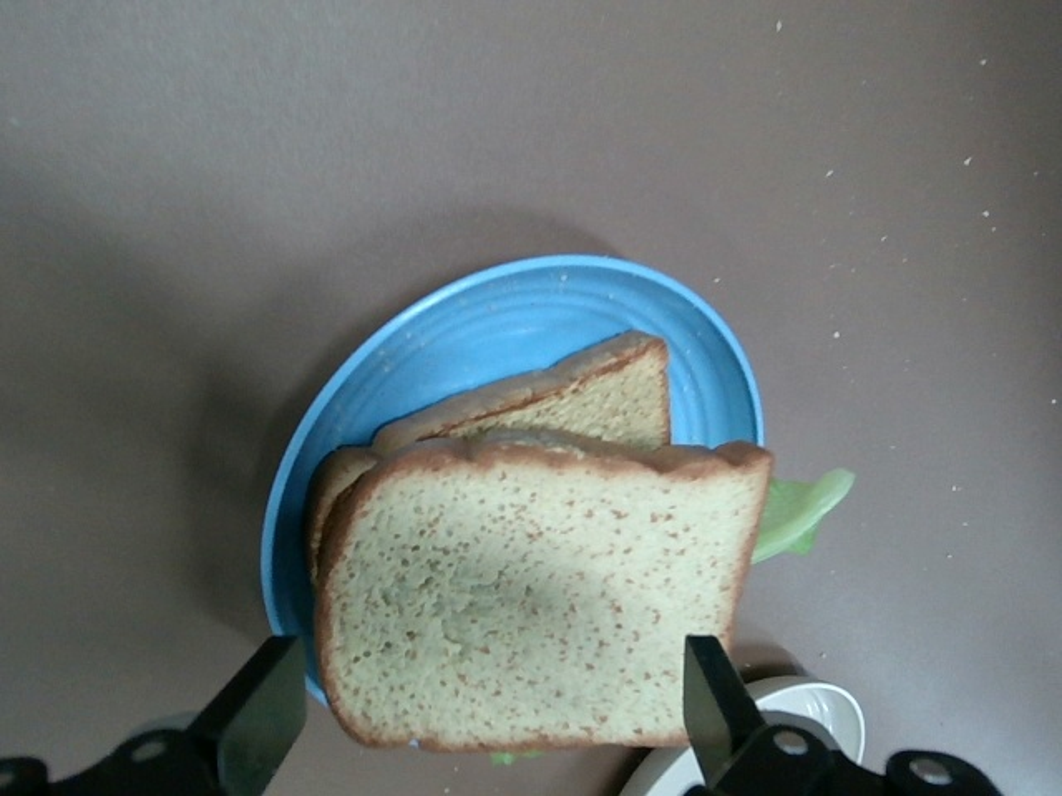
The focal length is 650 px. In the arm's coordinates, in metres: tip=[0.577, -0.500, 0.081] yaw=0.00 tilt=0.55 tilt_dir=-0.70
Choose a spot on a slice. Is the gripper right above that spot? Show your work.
Slice: at (518, 579)
Going straight down, the gripper lands at: (448, 560)
Offset right in the picture ≈ 0.021 m
Offset up in the picture ≈ -0.011 m
Picture right, in the arm's axes = (cos(yaw), sin(yaw)) = (cos(0.00), sin(0.00)) = (1.000, 0.000)
Picture up, in the arm's axes = (-sin(yaw), cos(yaw)) = (0.000, 1.000)
Move = offset right * picture right + offset up * picture up = 0.021 * (1.000, 0.000) + (-0.011) * (0.000, 1.000) = (0.021, -0.011) m
New position = tip + move = (0.577, -0.500) + (0.021, -0.011) = (0.598, -0.511) m
Length of the move = sqrt(0.021^2 + (-0.011)^2) = 0.024 m
Lined up (within 0.02 m)? 0.024 >= 0.02, so no
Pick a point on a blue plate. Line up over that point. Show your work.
Blue plate: at (510, 319)
Going straight down, the gripper lands at: (448, 560)
Offset right in the picture ≈ 0.040 m
Offset up in the picture ≈ 0.059 m
Picture right, in the arm's axes = (cos(yaw), sin(yaw)) = (cos(0.00), sin(0.00)) = (1.000, 0.000)
Picture up, in the arm's axes = (-sin(yaw), cos(yaw)) = (0.000, 1.000)
Move = offset right * picture right + offset up * picture up = 0.040 * (1.000, 0.000) + 0.059 * (0.000, 1.000) = (0.040, 0.059) m
New position = tip + move = (0.577, -0.500) + (0.040, 0.059) = (0.617, -0.441) m
Length of the move = sqrt(0.040^2 + 0.059^2) = 0.071 m
Lined up already (within 0.02 m)? 0.071 >= 0.02, so no
